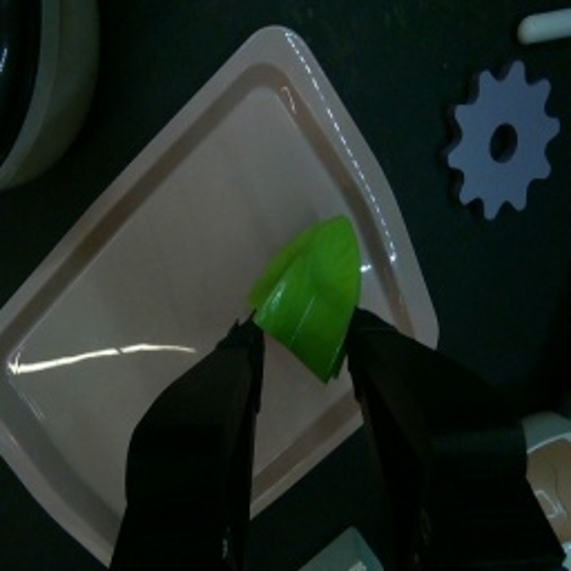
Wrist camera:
depth at the spot at pixel x=293, y=199:
18.5 centimeters.
line length the spot at pixel x=509, y=132 to the spot at pixel x=108, y=56:
20.6 centimeters.
depth reading for the spot at pixel x=509, y=132:
18.3 centimeters.
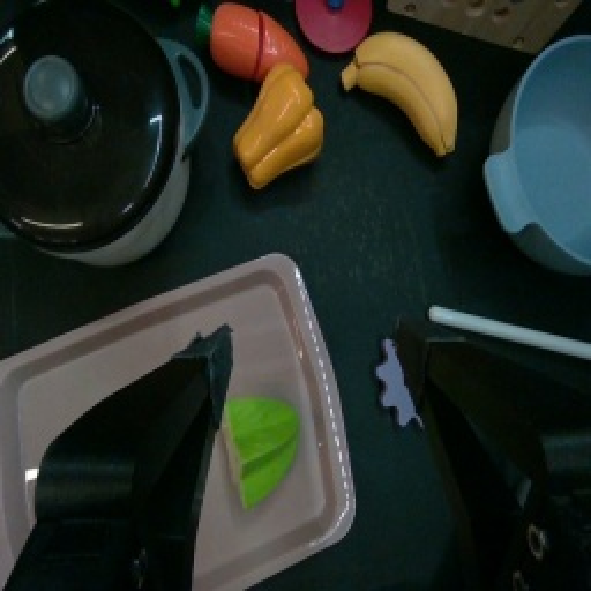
depth at the spot at pixel x=358, y=153:
29.6 centimeters.
line length the spot at pixel x=199, y=458 to the spot at pixel x=358, y=153:
23.6 centimeters.
depth reading for the spot at pixel x=536, y=308:
29.0 centimeters.
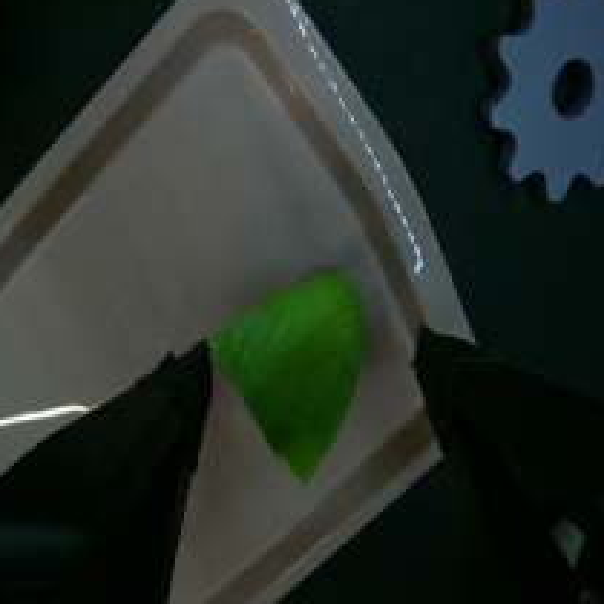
depth at the spot at pixel x=522, y=231:
17.7 centimeters.
line length the spot at pixel x=599, y=33 to the spot at pixel x=185, y=579:
23.0 centimeters.
depth reading for the spot at pixel x=599, y=33:
15.8 centimeters.
